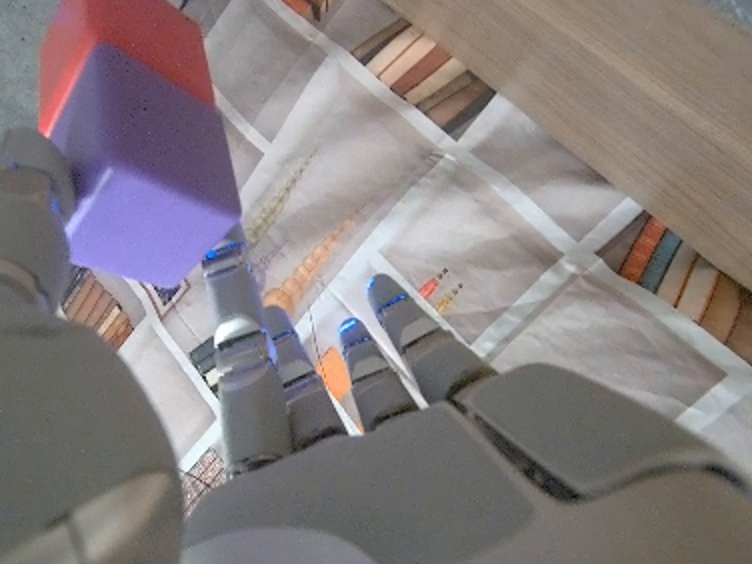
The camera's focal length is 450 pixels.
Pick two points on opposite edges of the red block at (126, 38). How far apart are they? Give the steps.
Physical size ≈ 5.2 cm
Edges: (40, 52), (196, 27)
Size in the image = √((196 - 40)² + (52 - 27)²) = 158 px
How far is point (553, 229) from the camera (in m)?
0.483
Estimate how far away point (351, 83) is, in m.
0.588
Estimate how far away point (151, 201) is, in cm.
12.0
